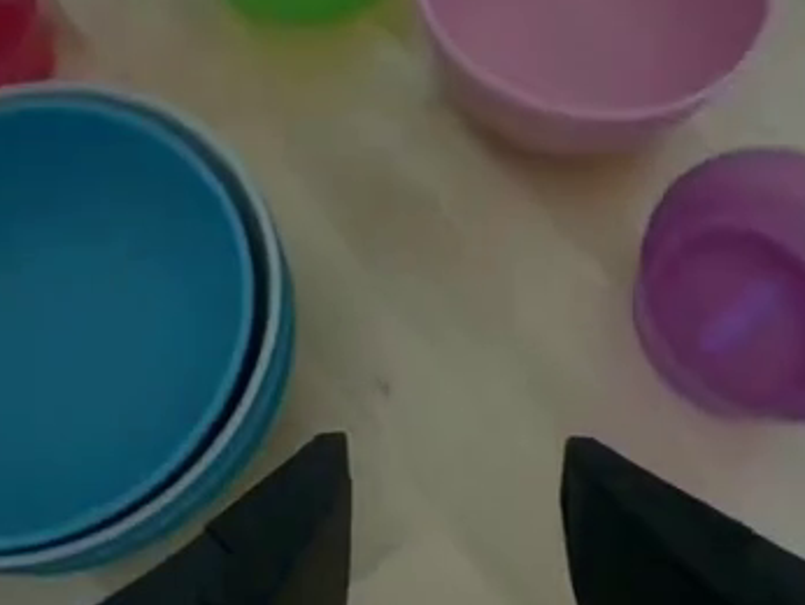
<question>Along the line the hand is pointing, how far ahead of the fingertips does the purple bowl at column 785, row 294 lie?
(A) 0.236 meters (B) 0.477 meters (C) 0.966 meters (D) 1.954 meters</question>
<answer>A</answer>
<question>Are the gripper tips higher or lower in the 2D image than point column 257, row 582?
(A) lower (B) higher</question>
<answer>B</answer>
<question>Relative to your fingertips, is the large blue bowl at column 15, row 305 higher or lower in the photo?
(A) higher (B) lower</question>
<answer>A</answer>
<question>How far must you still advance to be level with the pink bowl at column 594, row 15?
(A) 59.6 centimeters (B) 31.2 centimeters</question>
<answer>B</answer>
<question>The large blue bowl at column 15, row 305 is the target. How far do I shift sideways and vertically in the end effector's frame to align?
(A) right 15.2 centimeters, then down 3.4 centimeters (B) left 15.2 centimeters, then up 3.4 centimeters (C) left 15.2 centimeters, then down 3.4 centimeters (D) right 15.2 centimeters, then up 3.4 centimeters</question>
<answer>C</answer>
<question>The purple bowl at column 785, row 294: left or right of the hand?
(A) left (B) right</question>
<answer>B</answer>
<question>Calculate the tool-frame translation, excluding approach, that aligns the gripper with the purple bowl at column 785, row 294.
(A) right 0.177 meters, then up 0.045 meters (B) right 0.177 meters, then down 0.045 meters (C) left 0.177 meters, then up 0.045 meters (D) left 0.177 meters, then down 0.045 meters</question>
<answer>B</answer>
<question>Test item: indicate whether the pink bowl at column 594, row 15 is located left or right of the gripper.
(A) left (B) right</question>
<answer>B</answer>
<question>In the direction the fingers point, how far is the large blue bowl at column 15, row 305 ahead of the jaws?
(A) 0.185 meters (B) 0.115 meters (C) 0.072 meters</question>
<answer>A</answer>
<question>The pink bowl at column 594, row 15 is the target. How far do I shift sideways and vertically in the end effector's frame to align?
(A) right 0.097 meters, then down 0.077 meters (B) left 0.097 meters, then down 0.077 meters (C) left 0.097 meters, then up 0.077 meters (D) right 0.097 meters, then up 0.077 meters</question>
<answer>D</answer>
